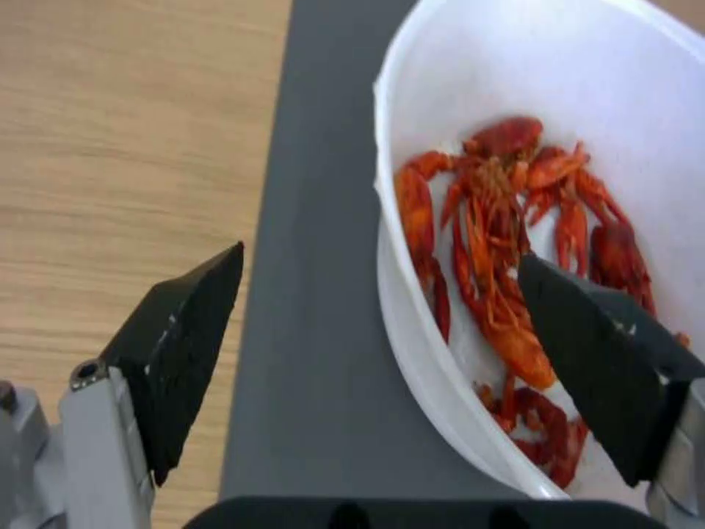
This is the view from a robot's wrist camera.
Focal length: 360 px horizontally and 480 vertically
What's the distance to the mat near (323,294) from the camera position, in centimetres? about 23.8 cm
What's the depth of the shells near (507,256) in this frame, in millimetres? about 216 mm
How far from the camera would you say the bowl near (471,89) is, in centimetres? about 23.6 cm
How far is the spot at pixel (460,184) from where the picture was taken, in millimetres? about 226 mm
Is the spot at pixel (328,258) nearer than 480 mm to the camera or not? yep
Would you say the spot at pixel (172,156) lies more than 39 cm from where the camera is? nope
